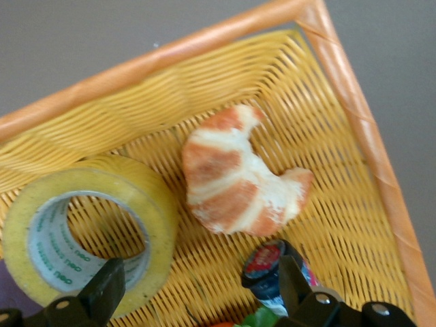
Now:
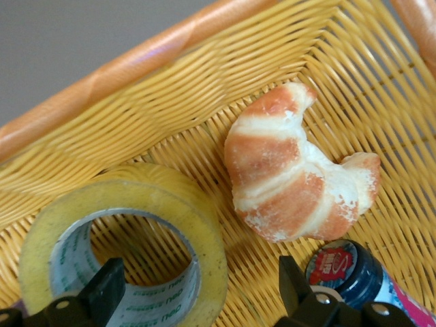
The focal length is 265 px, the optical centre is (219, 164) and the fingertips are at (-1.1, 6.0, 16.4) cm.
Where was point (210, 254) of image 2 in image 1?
[159, 236]
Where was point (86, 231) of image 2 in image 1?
[64, 208]
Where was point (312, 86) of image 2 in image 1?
[264, 107]
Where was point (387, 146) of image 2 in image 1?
[320, 165]
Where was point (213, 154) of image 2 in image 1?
[178, 155]
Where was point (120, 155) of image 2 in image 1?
[99, 147]
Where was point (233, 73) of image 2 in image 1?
[195, 92]
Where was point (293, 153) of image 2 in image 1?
[234, 163]
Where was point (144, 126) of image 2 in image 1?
[118, 126]
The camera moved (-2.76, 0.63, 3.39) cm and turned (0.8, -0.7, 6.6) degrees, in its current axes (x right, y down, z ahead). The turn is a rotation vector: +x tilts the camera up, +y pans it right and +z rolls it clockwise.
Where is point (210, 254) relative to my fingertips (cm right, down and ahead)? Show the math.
Match in image 1: (159, 236)
Lens distortion: small
With the camera's turn undone = (159, 236) rotated by (-0.8, 0.7, -6.6) degrees = (171, 246)
Shift in x = 171 − 210 = -39 px
Pixels from centre = 171 − 219 = -48 px
Depth = (focal length × move right − pixels from centre × move ahead) ÷ shift = (265 × (-2.76) − (-48) × 3.39) ÷ (-39) = (-731.4 − (-162.72)) ÷ (-39) = -568.68 ÷ (-39) = 14.6 cm
Right of the camera = (x − centre x) × depth ÷ focal length = (210 − 219) × 14.6 ÷ 265 = -0.5 cm
Down from the camera = (y − centre y) × depth ÷ focal length = (254 − 164) × 14.6 ÷ 265 = 5.0 cm
From the fingertips = (right, down, depth) − fingertips = (-0.5, 5.0, 14.6) − (-1.1, 6.0, 16.4) = (0.6, -1.0, -1.8) cm
Between the fingers? maybe
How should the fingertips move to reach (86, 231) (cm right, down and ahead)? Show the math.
Match in image 1: (64, 208)
Lens distortion: small, but there's too little parallax to triangulate reliably
Depth by eye ≈ 17.9 cm
Right of the camera = (x − centre x) × depth ÷ focal length = (86 − 219) × 17.9 ÷ 265 = -9.0 cm
Down from the camera = (y − centre y) × depth ÷ focal length = (231 − 164) × 17.9 ÷ 265 = 4.5 cm
From the fingertips = (right, down, depth) − fingertips = (-9.0, 4.5, 17.9) − (-1.1, 6.0, 16.4) = (-7.9, -1.5, 1.5) cm
Between the fingers? no
